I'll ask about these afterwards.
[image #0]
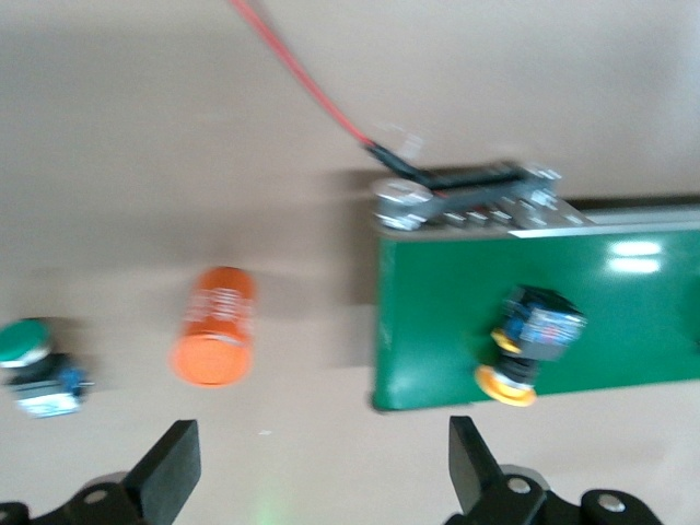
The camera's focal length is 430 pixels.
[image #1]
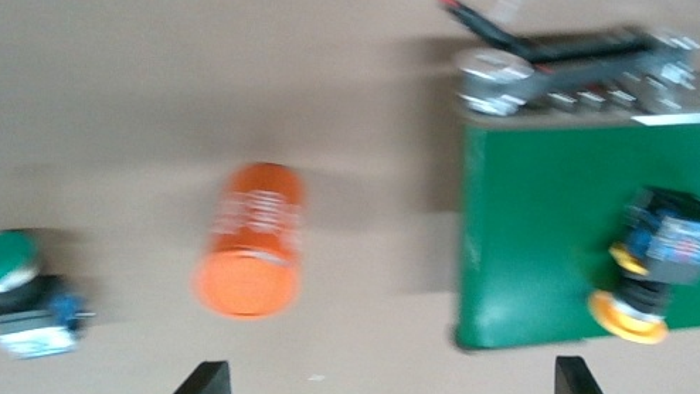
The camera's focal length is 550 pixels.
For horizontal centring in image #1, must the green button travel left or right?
Right.
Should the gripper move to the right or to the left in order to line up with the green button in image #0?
Left.
